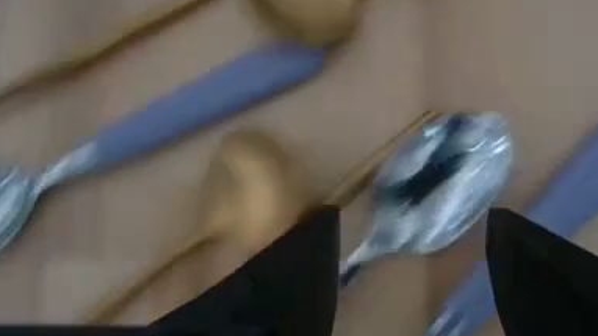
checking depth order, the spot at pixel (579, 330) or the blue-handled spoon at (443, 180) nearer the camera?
the spot at pixel (579, 330)

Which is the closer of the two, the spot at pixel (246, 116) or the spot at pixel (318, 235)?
the spot at pixel (318, 235)

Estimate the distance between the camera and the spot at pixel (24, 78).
8.0 inches

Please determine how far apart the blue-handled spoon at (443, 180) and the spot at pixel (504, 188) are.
1.0 inches

